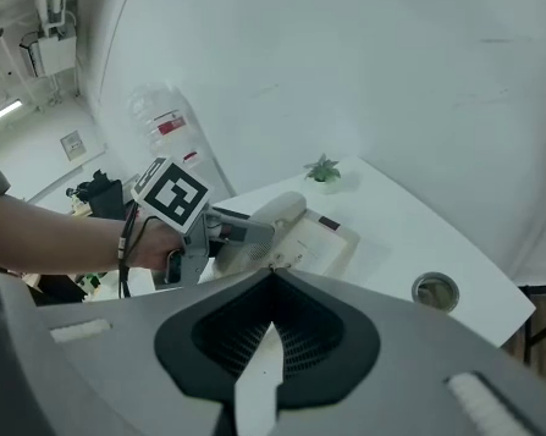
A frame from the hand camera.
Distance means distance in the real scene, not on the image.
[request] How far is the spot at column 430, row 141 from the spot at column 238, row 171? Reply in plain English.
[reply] Approximately 87.3 centimeters.
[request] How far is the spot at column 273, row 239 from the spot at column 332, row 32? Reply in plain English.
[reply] Approximately 56.1 centimeters.
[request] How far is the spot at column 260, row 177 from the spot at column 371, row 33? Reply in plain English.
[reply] Approximately 74.6 centimeters.
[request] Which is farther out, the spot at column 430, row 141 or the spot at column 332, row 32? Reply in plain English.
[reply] It's the spot at column 430, row 141.
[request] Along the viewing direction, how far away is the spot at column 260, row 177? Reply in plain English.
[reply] 91.2 centimeters or so.
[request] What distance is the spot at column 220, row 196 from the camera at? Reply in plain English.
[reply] Its depth is about 111.8 centimeters.
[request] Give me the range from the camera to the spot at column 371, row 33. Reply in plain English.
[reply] Looks like 28.9 centimeters.
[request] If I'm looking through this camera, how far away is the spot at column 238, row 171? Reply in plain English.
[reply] It's about 98.4 centimeters away.
